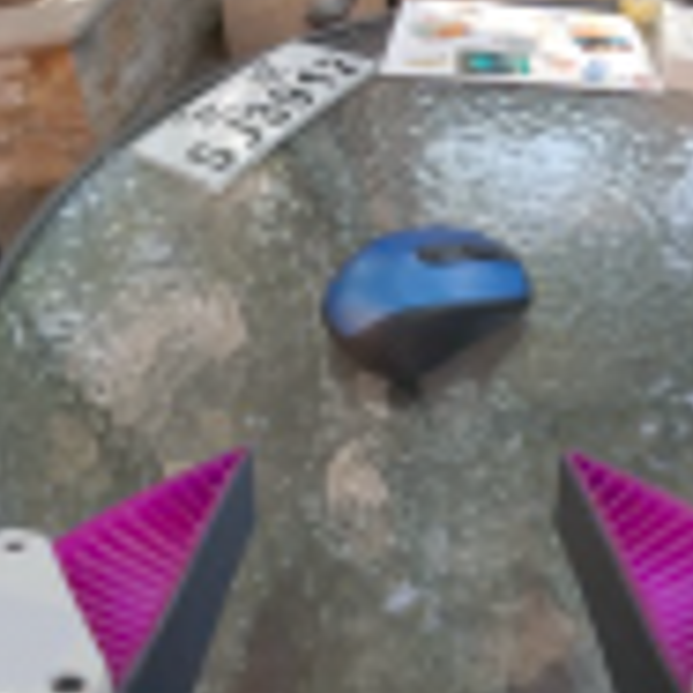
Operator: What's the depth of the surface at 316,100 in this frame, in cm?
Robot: around 41.4 cm
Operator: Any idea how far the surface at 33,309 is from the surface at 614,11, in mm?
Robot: around 530 mm
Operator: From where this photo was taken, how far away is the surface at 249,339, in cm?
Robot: around 29.0 cm
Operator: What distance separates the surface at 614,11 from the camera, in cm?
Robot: around 49.9 cm
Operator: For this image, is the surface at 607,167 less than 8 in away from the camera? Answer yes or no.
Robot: no
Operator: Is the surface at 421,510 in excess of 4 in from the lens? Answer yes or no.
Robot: yes
